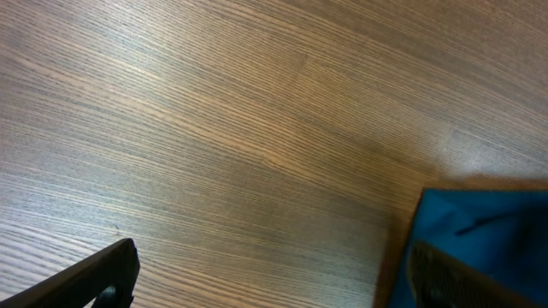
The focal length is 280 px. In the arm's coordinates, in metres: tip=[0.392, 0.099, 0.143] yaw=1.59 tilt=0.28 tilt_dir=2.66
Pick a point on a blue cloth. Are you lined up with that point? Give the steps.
Blue cloth: at (485, 226)
Where the gripper would land: (249, 156)
Error right in the picture ≈ 0.240 m
Error up in the picture ≈ -0.076 m
Picture right, in the arm's axes = (cos(yaw), sin(yaw)) = (cos(1.59), sin(1.59)) = (-0.019, 1.000)
Picture up, in the arm's axes = (-sin(yaw), cos(yaw)) = (-1.000, -0.019)
Move = error right * picture right + error up * picture up = 0.240 * (-0.019, 1.000) + (-0.076) * (-1.000, -0.019) = (0.071, 0.241) m
Target = tip + move = (0.392, 0.099) + (0.071, 0.241) = (0.463, 0.340) m
Distance to move = sqrt(0.071^2 + 0.241^2) = 0.251 m
Lined up (within 0.02 m)? 0.251 >= 0.02, so no
